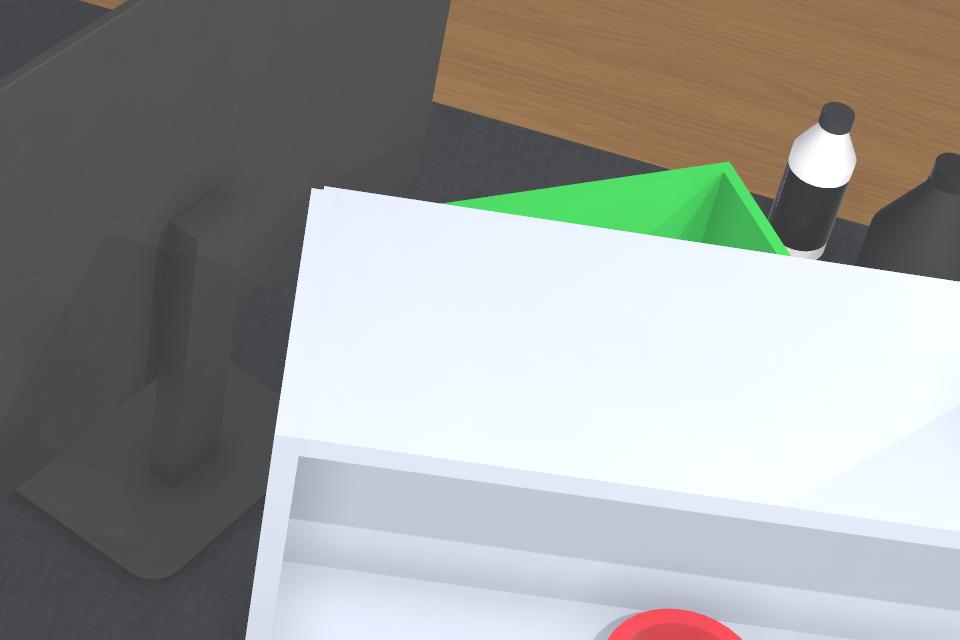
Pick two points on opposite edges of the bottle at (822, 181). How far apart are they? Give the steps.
Real span ~ 5.6 cm
Endpoints: (785, 169), (845, 189)
Span in the image = sqrt((845 - 785)**2 + (189 - 169)**2) = 63 px
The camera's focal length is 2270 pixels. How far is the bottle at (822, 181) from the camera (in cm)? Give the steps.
Distance from the camera = focal length * real span / span in the image = 2270 * 5.6 / 63 = 201.8 cm
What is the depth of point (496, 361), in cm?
108.7
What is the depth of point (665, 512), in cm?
131.4
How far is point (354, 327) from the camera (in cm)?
108.8
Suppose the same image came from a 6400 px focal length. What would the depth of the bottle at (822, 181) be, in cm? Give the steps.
Distance from the camera = focal length * real span / span in the image = 6400 * 5.6 / 63 = 568.9 cm
